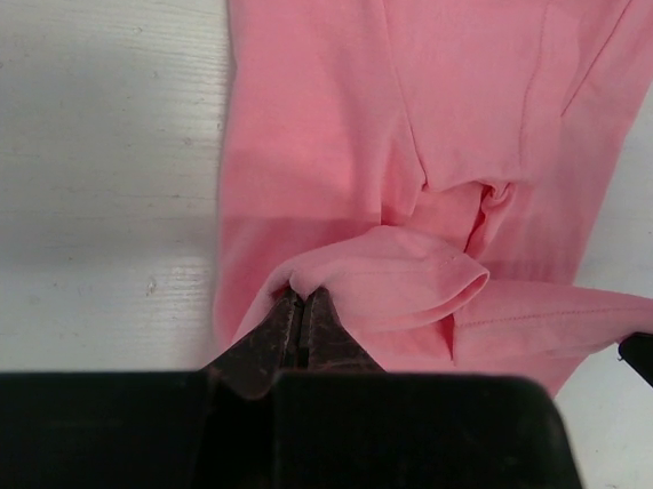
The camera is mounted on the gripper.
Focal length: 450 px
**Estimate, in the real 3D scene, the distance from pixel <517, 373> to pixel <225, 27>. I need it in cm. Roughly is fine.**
21 centimeters.

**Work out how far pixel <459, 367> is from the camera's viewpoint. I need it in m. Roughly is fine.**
0.22 meters.

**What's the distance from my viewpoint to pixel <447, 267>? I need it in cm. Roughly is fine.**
18 centimeters.

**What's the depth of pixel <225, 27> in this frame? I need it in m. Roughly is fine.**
0.18 meters.

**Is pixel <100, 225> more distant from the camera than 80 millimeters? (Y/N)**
Y.

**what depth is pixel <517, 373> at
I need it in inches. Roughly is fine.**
9 inches.

